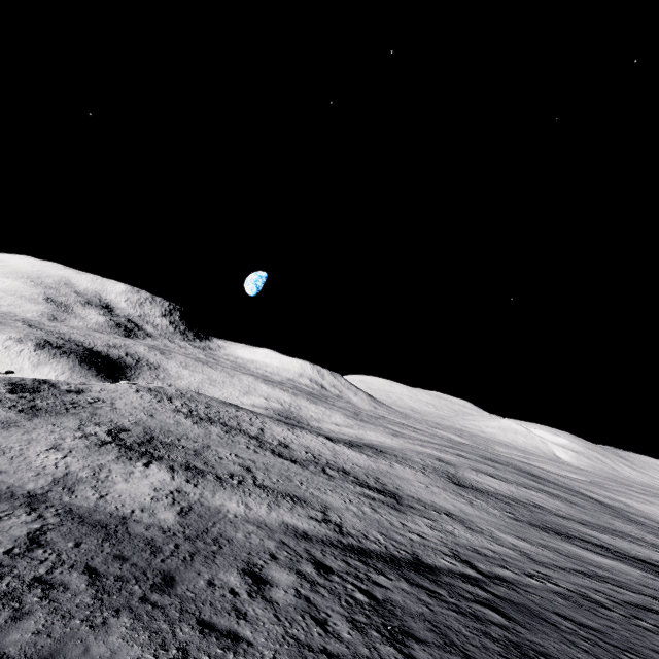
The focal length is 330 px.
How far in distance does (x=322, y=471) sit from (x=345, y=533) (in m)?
15.3

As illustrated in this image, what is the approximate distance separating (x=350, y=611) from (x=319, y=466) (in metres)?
24.7

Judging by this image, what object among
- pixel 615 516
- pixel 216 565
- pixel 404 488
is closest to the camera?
pixel 216 565

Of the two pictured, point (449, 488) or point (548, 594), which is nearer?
point (548, 594)

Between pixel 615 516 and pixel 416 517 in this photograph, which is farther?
pixel 615 516

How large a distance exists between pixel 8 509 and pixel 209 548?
23.5 feet

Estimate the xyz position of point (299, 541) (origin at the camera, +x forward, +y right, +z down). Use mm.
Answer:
(14742, -1359, 9467)

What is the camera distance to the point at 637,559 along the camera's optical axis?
98.1 feet

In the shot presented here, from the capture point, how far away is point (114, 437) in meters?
24.4

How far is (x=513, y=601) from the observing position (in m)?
13.0

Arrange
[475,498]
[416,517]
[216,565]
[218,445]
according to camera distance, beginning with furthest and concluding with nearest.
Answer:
[475,498]
[218,445]
[416,517]
[216,565]

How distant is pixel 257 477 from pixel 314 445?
847 inches

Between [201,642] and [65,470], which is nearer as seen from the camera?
[201,642]

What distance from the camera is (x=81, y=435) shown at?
22969 millimetres

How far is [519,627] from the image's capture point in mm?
10750

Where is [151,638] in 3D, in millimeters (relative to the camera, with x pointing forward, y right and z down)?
(6586, -3550, 6185)

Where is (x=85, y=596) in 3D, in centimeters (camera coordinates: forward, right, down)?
(745, -551, 604)

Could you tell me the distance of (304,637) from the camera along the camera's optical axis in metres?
7.73

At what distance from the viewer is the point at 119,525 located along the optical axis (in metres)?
12.2

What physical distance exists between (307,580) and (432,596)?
4.64 m

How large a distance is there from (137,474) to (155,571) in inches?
420

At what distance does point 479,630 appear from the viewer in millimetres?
9898

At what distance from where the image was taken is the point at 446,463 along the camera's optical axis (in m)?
64.9
